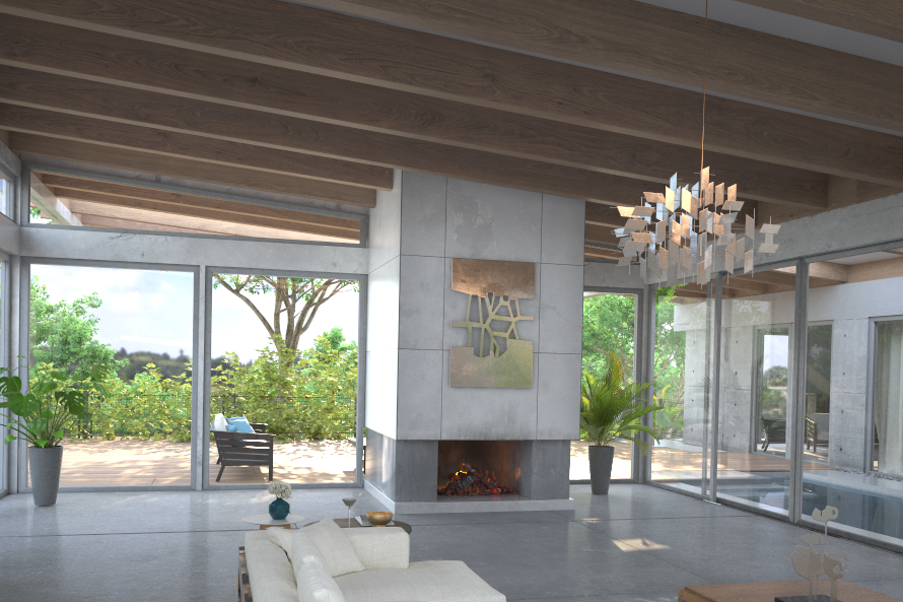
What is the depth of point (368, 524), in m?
6.24
